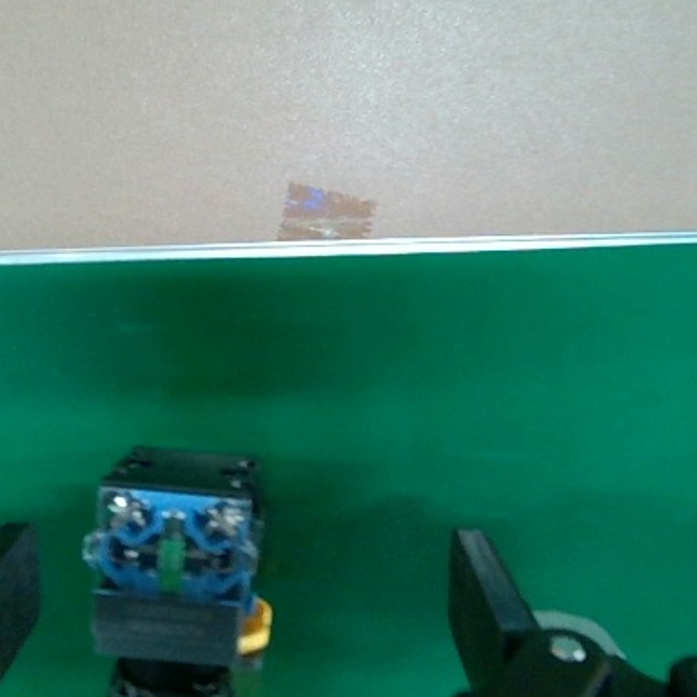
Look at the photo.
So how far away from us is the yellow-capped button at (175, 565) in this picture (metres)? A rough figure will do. 0.14m
